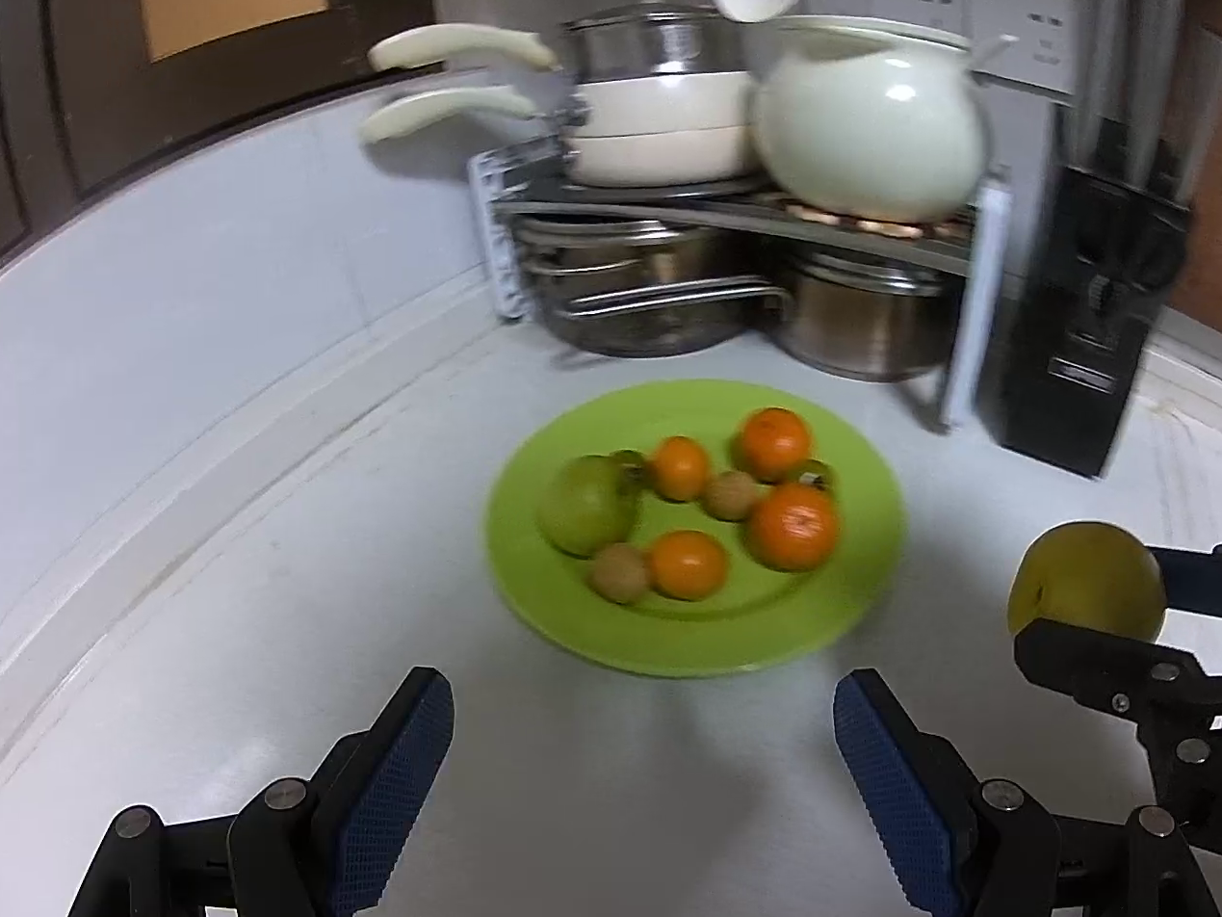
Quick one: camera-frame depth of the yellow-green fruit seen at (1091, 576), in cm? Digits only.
12.5
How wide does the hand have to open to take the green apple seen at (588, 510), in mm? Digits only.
45
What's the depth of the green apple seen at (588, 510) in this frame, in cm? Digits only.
27.6
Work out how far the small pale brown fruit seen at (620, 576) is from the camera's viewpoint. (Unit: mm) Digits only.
267
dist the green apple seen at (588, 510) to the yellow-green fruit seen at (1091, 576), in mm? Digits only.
211
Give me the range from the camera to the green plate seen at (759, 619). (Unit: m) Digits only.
0.258
